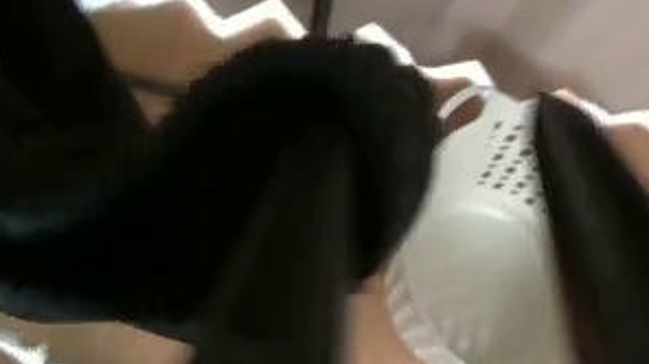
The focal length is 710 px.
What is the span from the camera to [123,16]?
134.2 cm

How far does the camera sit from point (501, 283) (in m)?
1.25

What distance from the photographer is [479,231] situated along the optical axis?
4.203ft

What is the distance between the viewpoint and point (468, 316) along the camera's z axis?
123.0 centimetres

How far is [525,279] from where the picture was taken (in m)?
1.25

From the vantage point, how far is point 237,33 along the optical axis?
136.6cm

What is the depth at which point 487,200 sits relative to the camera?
1.27 meters

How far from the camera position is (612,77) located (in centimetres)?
124.7
